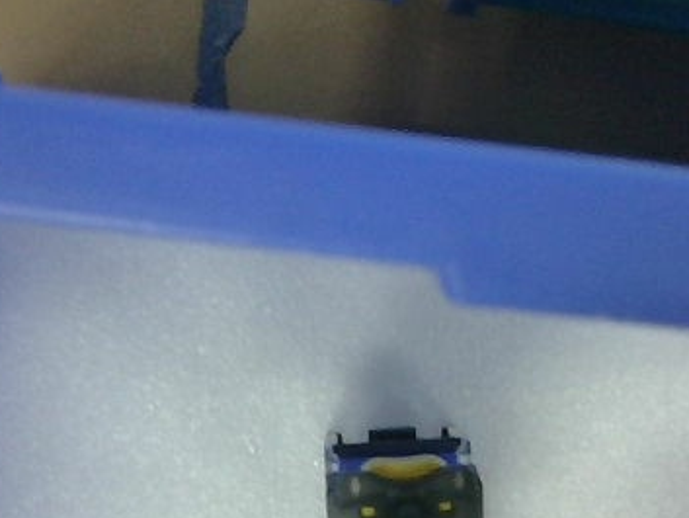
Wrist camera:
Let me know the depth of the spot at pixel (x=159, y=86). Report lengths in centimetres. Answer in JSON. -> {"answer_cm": 21.6}
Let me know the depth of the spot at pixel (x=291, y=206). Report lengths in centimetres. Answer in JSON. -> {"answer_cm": 8.1}
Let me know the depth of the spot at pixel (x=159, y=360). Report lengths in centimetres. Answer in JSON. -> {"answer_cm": 20.0}
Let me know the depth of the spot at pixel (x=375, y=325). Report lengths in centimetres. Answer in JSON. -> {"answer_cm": 19.8}
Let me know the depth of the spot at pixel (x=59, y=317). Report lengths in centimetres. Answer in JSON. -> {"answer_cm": 19.9}
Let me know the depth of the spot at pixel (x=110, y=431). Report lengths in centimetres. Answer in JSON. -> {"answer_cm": 20.1}
